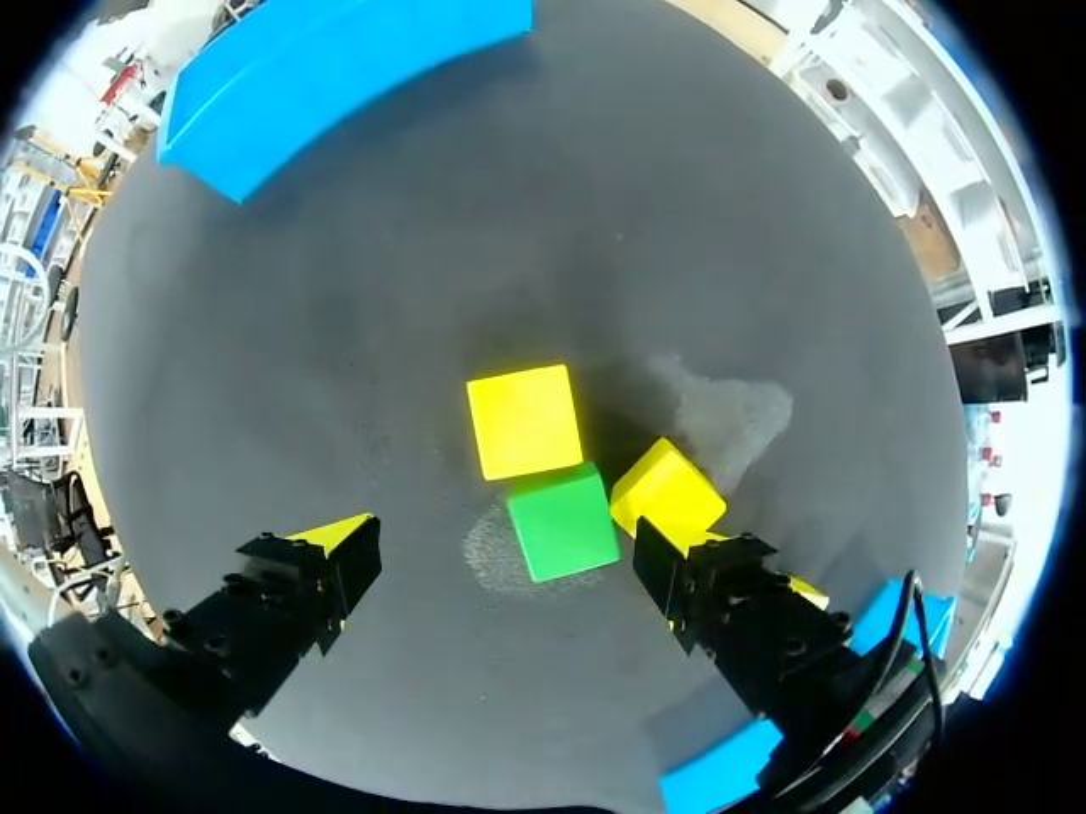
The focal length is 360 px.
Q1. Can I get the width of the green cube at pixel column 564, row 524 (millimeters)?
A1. 28 millimeters

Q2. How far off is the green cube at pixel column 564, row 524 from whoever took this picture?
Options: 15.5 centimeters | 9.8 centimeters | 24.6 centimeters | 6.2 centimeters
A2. 9.8 centimeters

